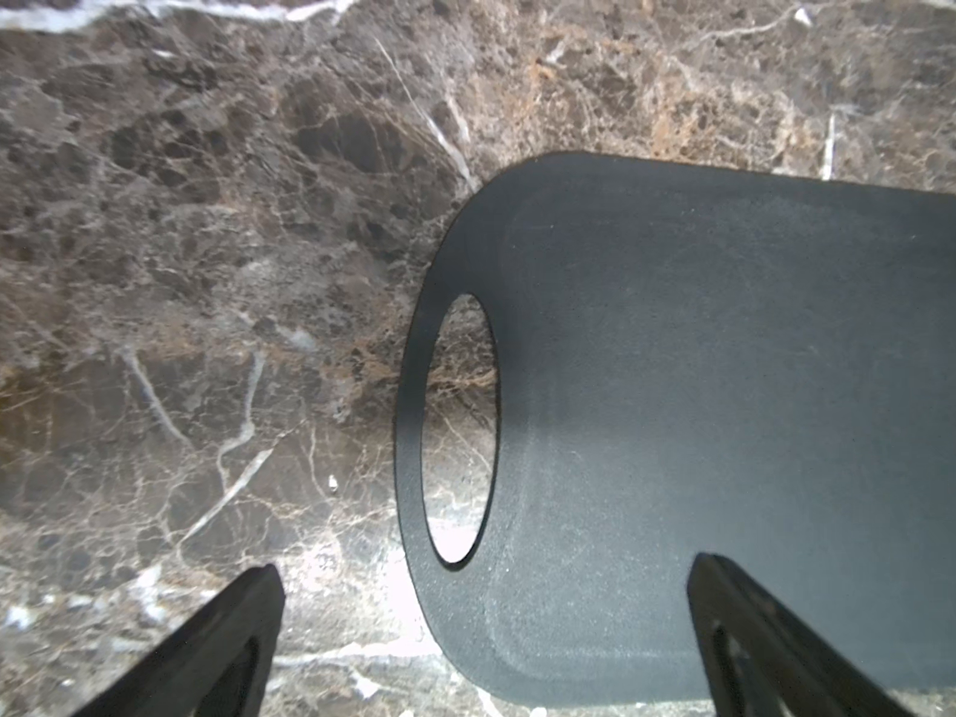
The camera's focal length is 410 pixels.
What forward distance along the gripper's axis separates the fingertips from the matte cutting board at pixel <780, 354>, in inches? 3.7
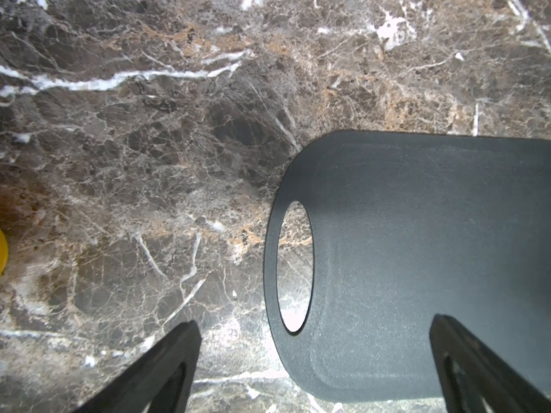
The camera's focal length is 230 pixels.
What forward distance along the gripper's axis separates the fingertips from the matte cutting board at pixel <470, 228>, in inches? 4.2
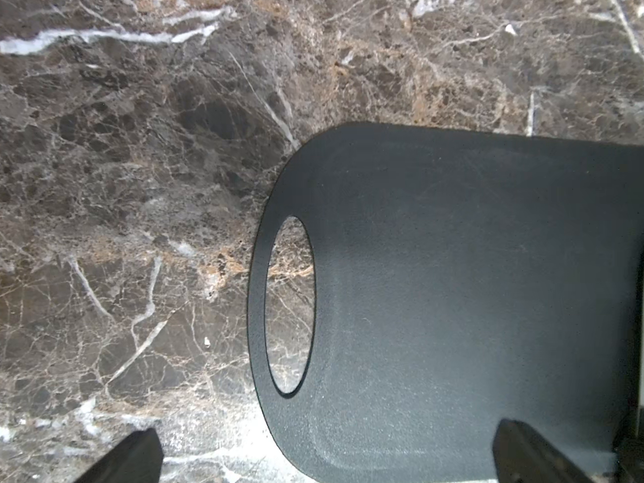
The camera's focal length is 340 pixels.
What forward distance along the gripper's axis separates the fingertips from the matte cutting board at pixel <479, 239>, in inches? 5.3
